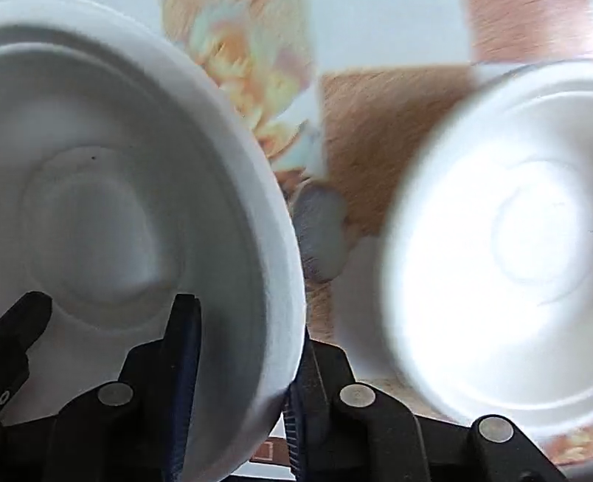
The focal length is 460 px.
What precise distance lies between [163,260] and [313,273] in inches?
2.12

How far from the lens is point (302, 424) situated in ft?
0.26

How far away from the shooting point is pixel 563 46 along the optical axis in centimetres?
12.3

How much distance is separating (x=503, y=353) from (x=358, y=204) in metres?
0.08

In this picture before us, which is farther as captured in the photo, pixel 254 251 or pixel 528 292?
pixel 528 292

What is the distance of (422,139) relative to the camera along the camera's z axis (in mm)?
143

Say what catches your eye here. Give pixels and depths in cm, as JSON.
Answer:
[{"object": "plate", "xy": [54, 175], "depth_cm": 13.4}]

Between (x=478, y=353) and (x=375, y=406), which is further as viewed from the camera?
(x=478, y=353)

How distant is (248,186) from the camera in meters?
0.09

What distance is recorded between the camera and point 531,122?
129 millimetres

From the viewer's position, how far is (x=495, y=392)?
0.528 feet

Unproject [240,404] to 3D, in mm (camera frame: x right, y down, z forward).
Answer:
(-12, 39, 103)

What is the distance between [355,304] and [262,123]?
72 mm

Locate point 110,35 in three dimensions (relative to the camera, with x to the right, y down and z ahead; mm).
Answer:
(-38, -43, 82)

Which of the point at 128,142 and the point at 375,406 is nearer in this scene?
the point at 375,406

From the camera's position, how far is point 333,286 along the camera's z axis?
164 mm

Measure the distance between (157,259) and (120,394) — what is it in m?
0.07

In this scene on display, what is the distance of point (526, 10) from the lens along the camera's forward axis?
122 millimetres
